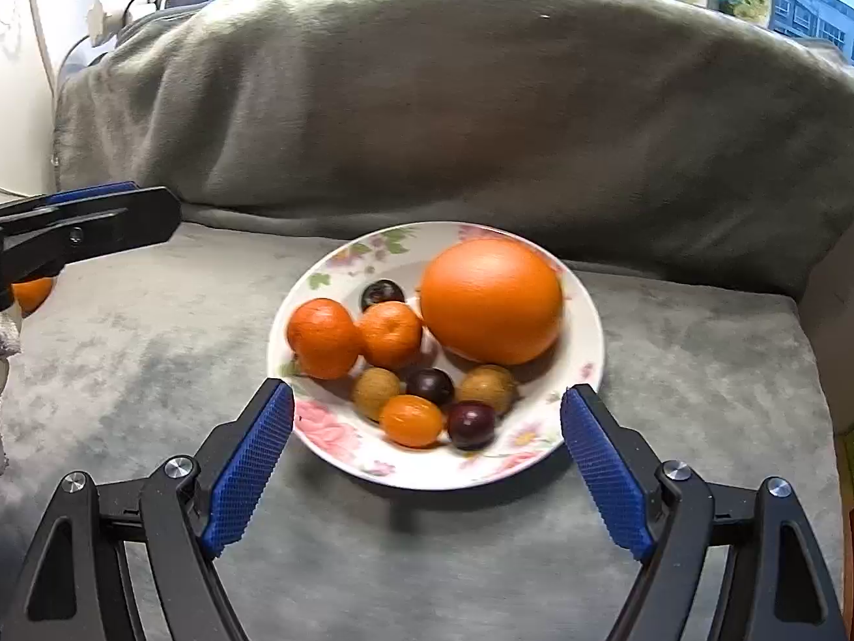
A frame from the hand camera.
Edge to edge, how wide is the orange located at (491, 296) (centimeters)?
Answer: around 7 cm
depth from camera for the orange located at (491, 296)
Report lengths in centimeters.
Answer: around 18 cm
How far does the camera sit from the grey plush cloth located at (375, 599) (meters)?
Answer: around 0.13 m
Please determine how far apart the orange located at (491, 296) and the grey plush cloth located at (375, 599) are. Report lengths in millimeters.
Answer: around 149 mm
